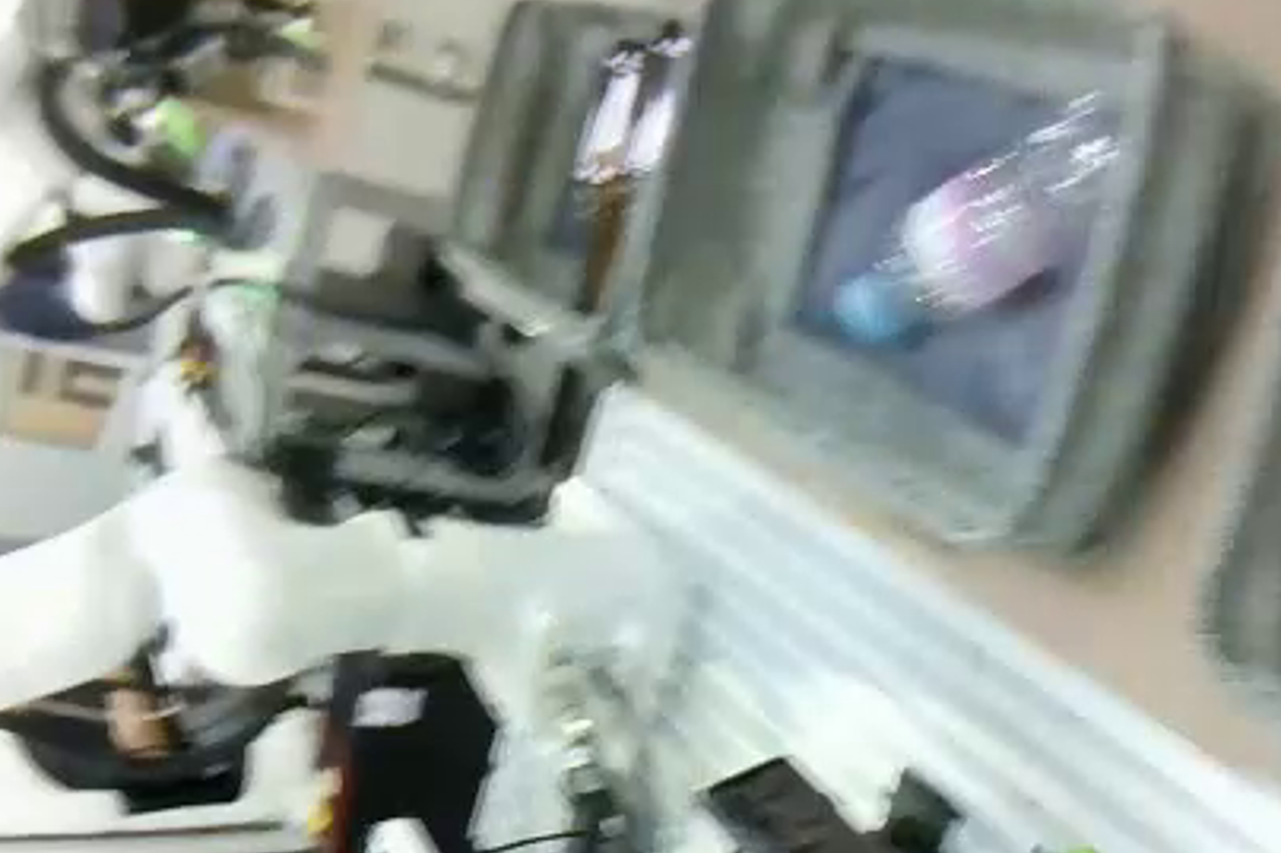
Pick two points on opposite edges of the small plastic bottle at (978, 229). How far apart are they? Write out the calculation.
Real span ≈ 5.5 cm
Edge pixels: (948, 180), (1015, 288)
Apparent span = √((1015 - 948)² + (288 - 180)²) = 127 px
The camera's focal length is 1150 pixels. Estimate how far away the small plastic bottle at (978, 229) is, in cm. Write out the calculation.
Depth = focal length × real span / apparent span = 1150 × 5.5 / 127 = 49.8 cm
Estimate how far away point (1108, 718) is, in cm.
61.2
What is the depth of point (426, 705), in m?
2.227
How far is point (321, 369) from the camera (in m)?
2.493
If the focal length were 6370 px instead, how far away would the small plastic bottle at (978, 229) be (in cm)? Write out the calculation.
Depth = focal length × real span / apparent span = 6370 × 5.5 / 127 = 275.9 cm
